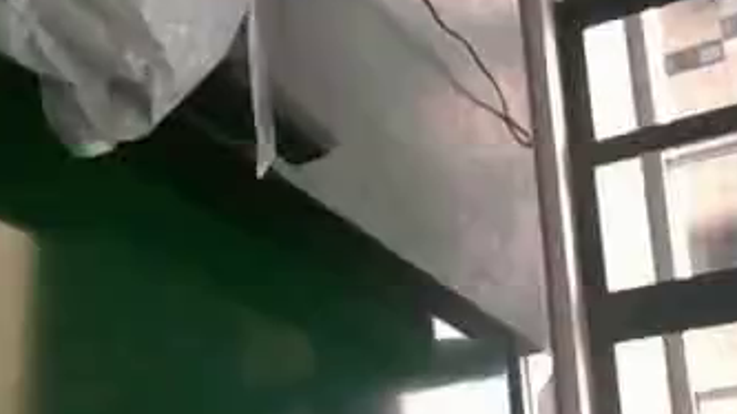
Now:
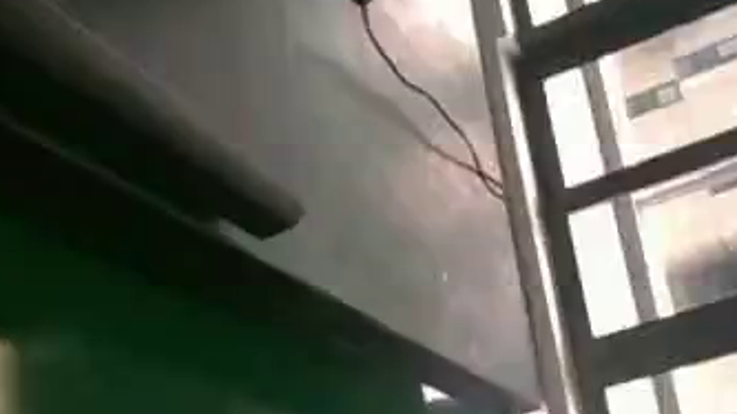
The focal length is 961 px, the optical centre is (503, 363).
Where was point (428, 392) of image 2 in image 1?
[439, 328]
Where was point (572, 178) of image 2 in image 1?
[602, 131]
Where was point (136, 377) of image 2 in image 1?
[164, 289]
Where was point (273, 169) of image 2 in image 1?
[310, 100]
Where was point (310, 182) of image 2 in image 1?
[344, 116]
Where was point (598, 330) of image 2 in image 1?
[614, 286]
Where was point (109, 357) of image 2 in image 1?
[141, 268]
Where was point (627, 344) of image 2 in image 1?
[641, 302]
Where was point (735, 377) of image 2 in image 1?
out of view
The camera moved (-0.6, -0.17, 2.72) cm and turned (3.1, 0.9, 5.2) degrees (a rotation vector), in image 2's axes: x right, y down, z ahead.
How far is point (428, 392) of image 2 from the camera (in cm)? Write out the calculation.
Match in image 1: (439, 328)
Lens distortion: small
Without the rotation = (439, 328) rotated by (-3.1, -0.9, -5.2) degrees = (423, 387)
Disparity in x = 423 − 428 = -5 px, too small to triangulate
Estimated depth ≈ 72.4 cm
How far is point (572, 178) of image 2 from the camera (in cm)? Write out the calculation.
Match in image 1: (602, 131)
Lens distortion: small
Without the rotation = (602, 131) rotated by (-3.1, -0.9, -5.2) degrees = (567, 178)
Disparity in x = 567 − 572 = -5 px, too small to triangulate
Estimated depth ≈ 343.7 cm
